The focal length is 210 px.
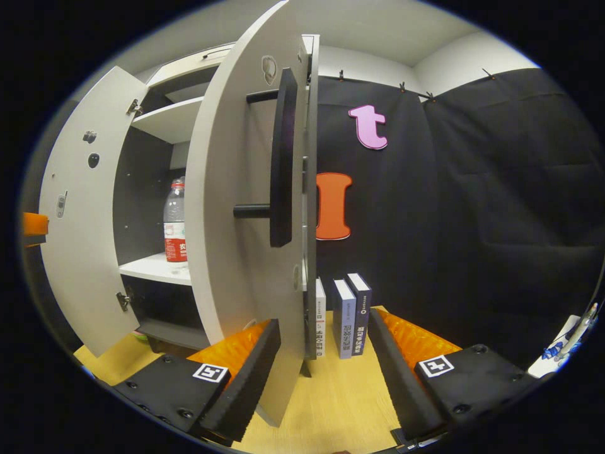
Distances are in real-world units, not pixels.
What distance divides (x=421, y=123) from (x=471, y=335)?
4.072 ft

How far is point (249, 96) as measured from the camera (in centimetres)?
12.9

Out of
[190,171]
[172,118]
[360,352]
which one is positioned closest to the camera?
[190,171]

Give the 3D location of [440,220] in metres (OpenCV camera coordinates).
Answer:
(0.663, -0.041, 0.806)

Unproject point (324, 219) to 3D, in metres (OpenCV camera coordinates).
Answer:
(0.091, -0.037, 0.815)

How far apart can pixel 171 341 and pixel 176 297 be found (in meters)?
0.27

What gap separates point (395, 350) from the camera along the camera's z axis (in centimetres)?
7.9

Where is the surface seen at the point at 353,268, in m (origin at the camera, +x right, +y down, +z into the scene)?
(0.219, 0.206, 0.836)

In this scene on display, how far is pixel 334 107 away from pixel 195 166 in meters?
0.94

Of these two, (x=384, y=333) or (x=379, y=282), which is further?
(x=379, y=282)

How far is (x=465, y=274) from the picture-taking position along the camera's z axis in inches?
26.11

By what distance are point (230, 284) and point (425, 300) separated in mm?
1047

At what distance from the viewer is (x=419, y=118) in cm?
79.8

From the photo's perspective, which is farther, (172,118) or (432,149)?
(432,149)

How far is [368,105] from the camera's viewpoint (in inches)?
31.37

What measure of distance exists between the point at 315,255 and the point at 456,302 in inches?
33.76

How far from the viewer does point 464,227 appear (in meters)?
0.69

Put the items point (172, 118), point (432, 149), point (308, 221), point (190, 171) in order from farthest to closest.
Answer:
point (432, 149) → point (172, 118) → point (308, 221) → point (190, 171)

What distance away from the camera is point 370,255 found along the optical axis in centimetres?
82.9

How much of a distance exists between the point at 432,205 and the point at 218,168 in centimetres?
96.6

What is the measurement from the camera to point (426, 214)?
32.02 inches

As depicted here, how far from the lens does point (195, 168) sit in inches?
3.87

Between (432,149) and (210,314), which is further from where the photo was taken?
(432,149)
